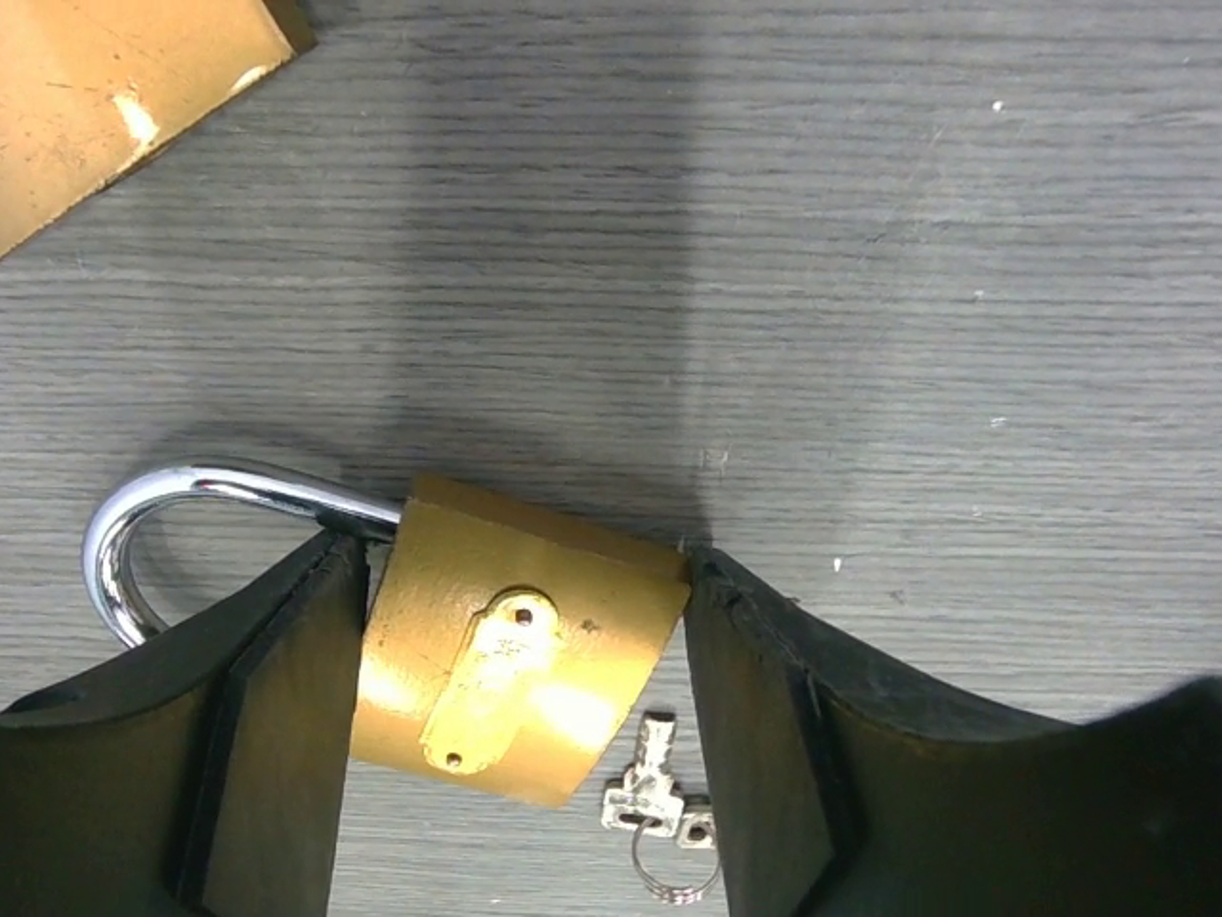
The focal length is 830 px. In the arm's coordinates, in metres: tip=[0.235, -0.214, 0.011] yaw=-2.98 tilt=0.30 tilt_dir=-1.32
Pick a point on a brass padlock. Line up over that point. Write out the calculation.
Brass padlock: at (529, 602)
Spot straight below the gripper: (532, 562)
Offset right in the image ≈ 0.000 m
Offset up in the image ≈ 0.006 m (measured parallel to the ground, though from here the point appears below the landing spot)
Image right, in the arm's axes = (cos(yaw), sin(yaw)) = (cos(-2.98), sin(-2.98)) = (-0.987, -0.161)
Image up, in the arm's axes = (-sin(yaw), cos(yaw)) = (0.161, -0.987)
Move = offset right × image right + offset up × image up = 0.000 × (-0.987, -0.161) + 0.006 × (0.161, -0.987) = (0.001, -0.006) m
New position = tip + move = (0.235, -0.214) + (0.001, -0.006) = (0.236, -0.220) m
Distance to move = √(0.001² + (-0.006)²) = 0.006 m
Lined up before moving (within 0.02 m)? 0.006 < 0.02, so yes
